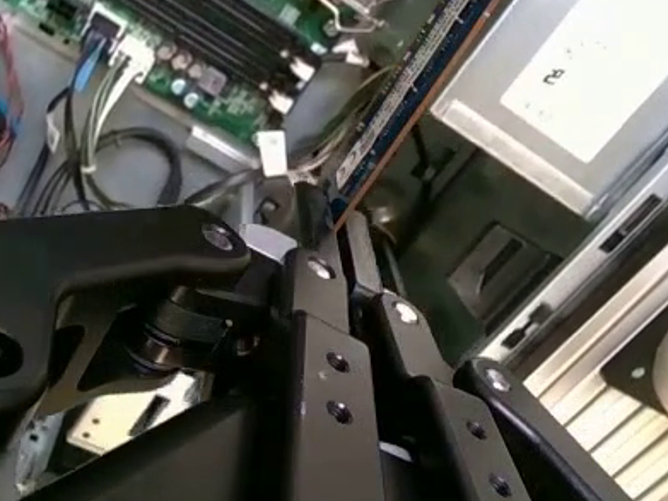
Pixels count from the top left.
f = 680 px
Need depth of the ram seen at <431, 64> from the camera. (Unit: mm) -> 139
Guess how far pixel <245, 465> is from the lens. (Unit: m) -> 0.077
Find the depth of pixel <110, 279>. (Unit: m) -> 0.086
